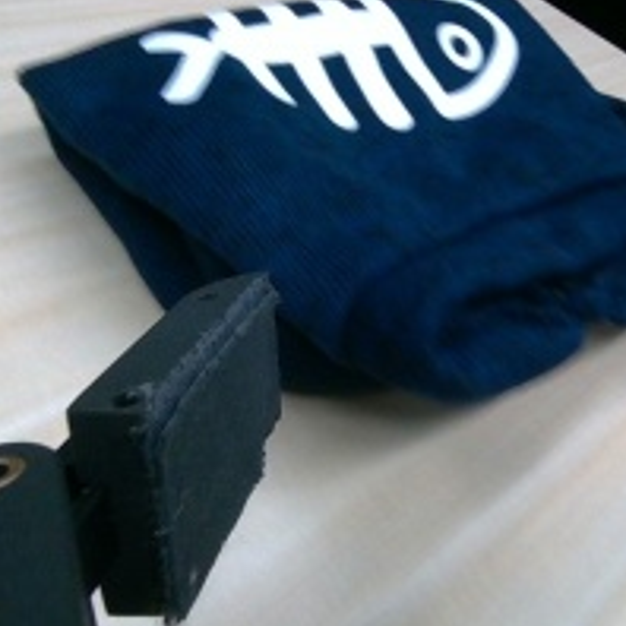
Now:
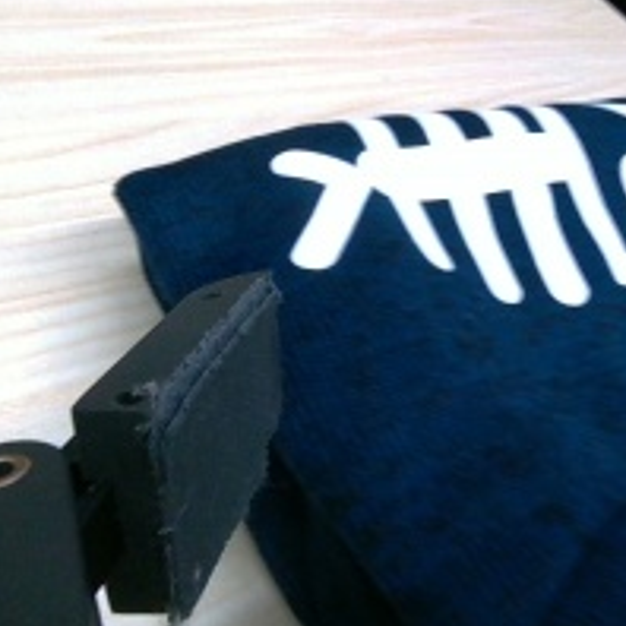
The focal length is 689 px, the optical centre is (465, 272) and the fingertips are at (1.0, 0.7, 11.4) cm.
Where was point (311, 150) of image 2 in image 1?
[172, 30]
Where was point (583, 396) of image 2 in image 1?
[409, 181]
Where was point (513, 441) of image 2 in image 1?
[345, 194]
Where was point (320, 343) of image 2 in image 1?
[188, 139]
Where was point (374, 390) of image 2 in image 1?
[232, 163]
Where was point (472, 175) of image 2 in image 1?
[308, 44]
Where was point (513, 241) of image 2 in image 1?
[348, 89]
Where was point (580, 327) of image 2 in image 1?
[409, 143]
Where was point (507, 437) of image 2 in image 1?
[339, 192]
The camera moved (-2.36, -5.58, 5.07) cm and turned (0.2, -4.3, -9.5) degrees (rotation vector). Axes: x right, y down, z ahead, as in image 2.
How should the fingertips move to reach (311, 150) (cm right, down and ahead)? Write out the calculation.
In image 1: (172, 30)
Lens distortion: small
Corrected for the turn = (172, 30) rotated by (-0.2, 4.3, 9.5) degrees = (273, -1)
Parallax in y = -1 - 150 = -151 px
Pixels from centre = -1 - 272 = -273 px
Depth = (focal length × move down - pixels from centre × move ahead) / parallax = (689 × (-5.58) - (-273) × 5.07) / (-151) = (-3844.62 - (-1384.11)) / (-151) = -2460.51 / (-151) = 16.3 cm
Right of the camera = (x - centre x) × depth / focal length = (311 - 465) × 16.3 / 689 = -3.6 cm
Down from the camera = (y - centre y) × depth / focal length = (150 - 272) × 16.3 / 689 = -2.9 cm
From the fingertips = (right, down, depth) - fingertips = (-3.6, -2.9, 16.3) - (1.0, 0.7, 11.4) = (-4.6, -3.6, 4.9) cm
If I closed now, would that point be between the fingertips? no
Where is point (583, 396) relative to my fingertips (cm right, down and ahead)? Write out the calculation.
In image 1: (409, 181)
Lens distortion: small
Corrected for the turn = (409, 181) rotated by (-0.2, 4.3, 9.5) degrees = (476, 180)
Parallax in y = 180 - 396 = -216 px
Pixels from centre = 180 - 272 = -92 px
Depth = (focal length × move down - pixels from centre × move ahead) / parallax = (689 × (-5.58) - (-92) × 5.07) / (-216) = (-3844.62 - (-466.44)) / (-216) = -3378.18 / (-216) = 15.6 cm
Right of the camera = (x - centre x) × depth / focal length = (583 - 465) × 15.6 / 689 = 2.7 cm
Down from the camera = (y - centre y) × depth / focal length = (396 - 272) × 15.6 / 689 = 2.8 cm
From the fingertips = (right, down, depth) - fingertips = (2.7, 2.8, 15.6) - (1.0, 0.7, 11.4) = (1.7, 2.1, 4.2) cm
If I closed now, would that point be between the fingertips? no
